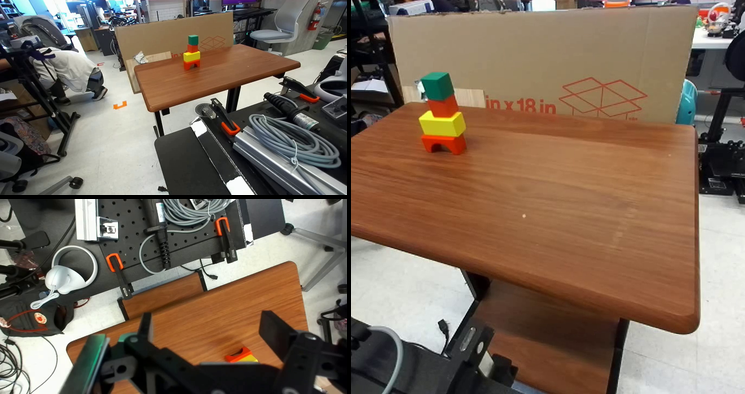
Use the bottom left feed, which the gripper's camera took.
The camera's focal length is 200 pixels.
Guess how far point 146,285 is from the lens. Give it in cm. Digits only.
132.9
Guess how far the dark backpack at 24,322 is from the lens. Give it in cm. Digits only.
106.1
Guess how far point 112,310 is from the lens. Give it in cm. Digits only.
130.7
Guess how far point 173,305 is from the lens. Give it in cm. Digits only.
49.3
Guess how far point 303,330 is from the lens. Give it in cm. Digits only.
56.0
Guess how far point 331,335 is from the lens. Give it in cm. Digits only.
166.2
